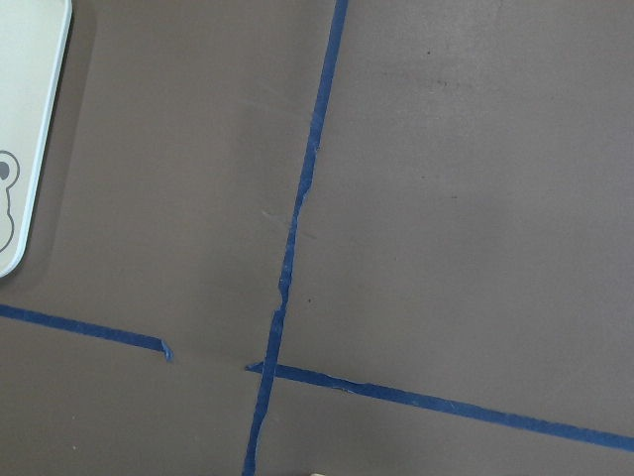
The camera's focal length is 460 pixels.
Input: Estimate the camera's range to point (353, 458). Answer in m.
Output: Approx. 0.35 m
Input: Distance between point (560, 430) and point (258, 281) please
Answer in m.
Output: Approx. 0.25 m
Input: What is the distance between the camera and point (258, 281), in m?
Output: Approx. 0.37 m
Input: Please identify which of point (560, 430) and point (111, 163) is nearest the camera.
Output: Point (560, 430)
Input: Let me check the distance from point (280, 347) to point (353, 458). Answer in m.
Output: Approx. 0.10 m
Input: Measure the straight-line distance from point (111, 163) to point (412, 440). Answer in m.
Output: Approx. 0.33 m
